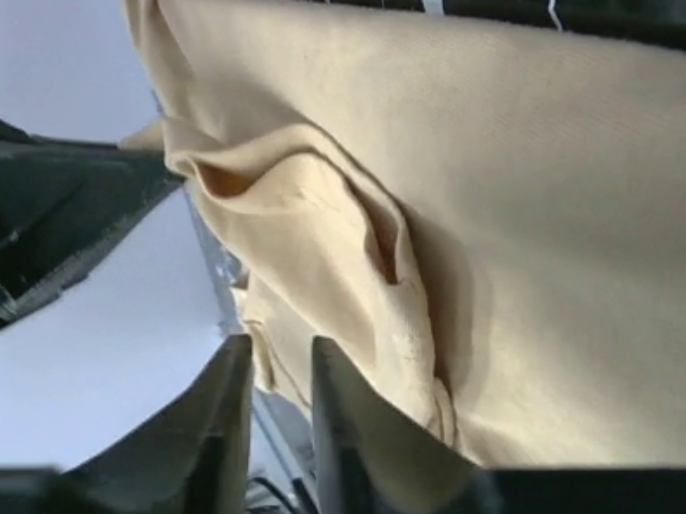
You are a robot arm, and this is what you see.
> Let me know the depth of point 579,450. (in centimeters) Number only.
14.2
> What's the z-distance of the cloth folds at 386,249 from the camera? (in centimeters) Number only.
18.1
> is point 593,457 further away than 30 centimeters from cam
No
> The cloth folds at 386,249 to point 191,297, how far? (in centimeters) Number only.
55.5
